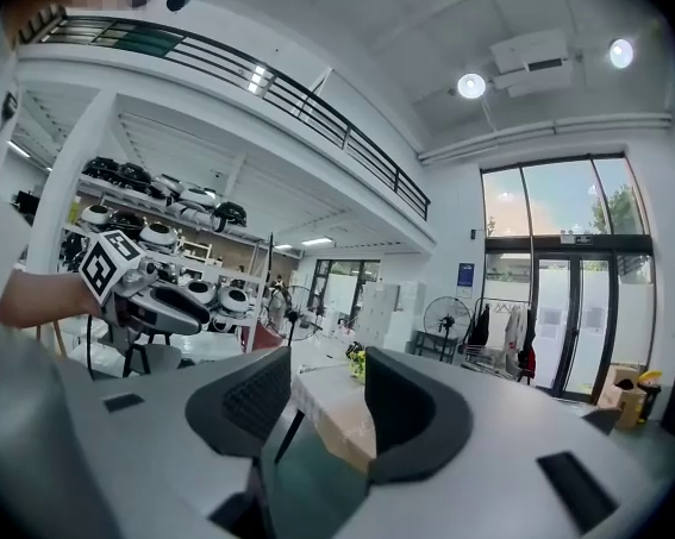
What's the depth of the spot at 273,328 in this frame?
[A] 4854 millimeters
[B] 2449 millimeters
B
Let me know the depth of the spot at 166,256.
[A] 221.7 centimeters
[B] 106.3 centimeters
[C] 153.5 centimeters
B
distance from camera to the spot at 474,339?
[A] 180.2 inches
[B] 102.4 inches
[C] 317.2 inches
B
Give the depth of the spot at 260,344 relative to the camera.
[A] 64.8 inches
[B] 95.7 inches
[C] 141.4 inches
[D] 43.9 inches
B
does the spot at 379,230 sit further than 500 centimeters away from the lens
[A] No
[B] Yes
A
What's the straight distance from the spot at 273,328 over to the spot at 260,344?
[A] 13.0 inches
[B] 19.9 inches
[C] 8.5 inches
A
